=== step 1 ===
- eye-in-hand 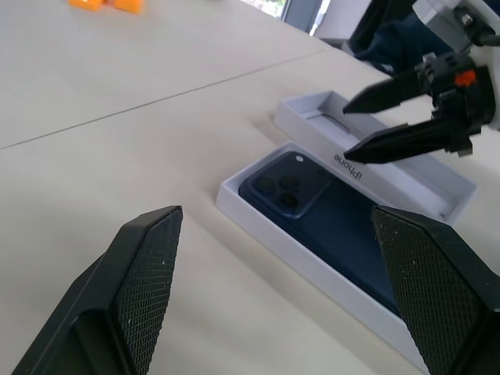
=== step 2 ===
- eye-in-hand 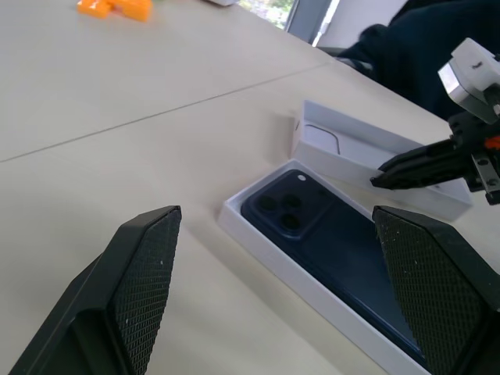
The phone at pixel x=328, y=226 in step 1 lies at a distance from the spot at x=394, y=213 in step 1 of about 10.2 cm.
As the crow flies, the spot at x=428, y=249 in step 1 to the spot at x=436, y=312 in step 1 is 1.4 cm.
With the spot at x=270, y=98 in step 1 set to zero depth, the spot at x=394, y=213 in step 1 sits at -23.9 cm.
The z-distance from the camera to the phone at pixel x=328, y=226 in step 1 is 18.8 cm.
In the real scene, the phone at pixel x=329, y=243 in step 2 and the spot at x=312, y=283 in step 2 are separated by 3.4 cm, point to point.
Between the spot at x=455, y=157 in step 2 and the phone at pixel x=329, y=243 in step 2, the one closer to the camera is the phone at pixel x=329, y=243 in step 2.
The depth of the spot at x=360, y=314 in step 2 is 16.4 cm.
